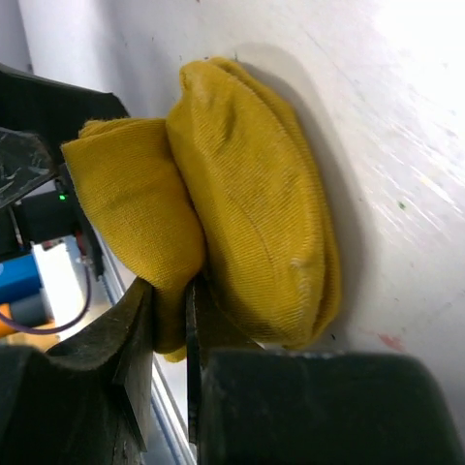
Operator: you're the gripper. is the mustard-yellow fabric sock at (238, 149) less than 3 centimetres from your fingertips?
Robot: no
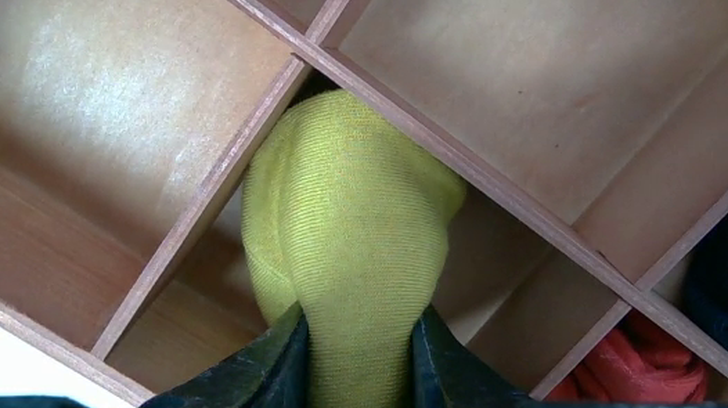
Operator: you're the gripper. is the wooden tray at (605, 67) less than 6.6 centimetres from your fingertips?
Robot: no
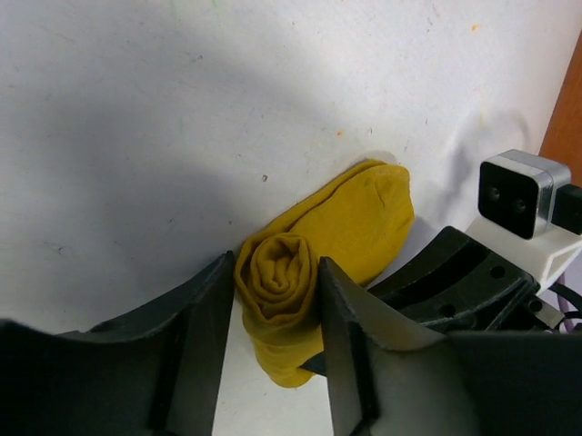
Operator: you're the gripper. is the mustard-yellow fabric sock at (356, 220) less than 7 centimetres from your fingertips?
Robot: yes
